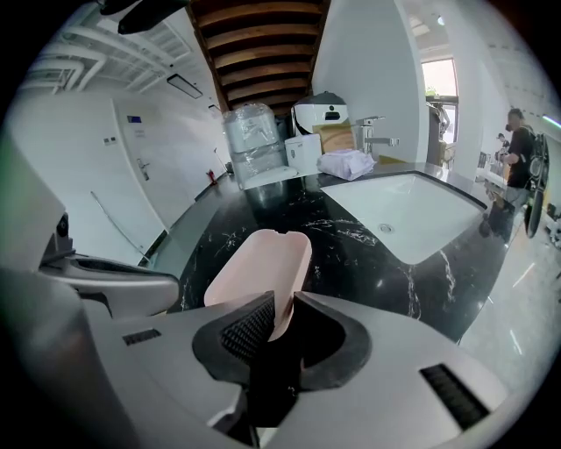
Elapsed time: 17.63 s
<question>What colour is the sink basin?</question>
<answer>White</answer>
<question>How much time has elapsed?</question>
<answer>17.63 s</answer>
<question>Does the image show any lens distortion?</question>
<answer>Yes, strong fisheye distortion</answer>
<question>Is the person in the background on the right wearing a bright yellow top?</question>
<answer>No, the person's clothing is dark, not bright yellow.</answer>
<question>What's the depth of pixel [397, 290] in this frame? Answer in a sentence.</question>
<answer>The camera is 9.7 cm from pixel [397, 290].</answer>
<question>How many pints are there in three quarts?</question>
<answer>There are six pints in three quarts.</answer>
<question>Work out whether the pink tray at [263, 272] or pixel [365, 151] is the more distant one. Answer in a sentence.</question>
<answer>The farther one is pixel [365, 151].</answer>
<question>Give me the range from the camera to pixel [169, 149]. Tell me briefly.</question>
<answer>Roughly 177.4 cm.</answer>
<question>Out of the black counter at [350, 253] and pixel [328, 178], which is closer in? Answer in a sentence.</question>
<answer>It looks like the black counter at [350, 253] is nearer.</answer>
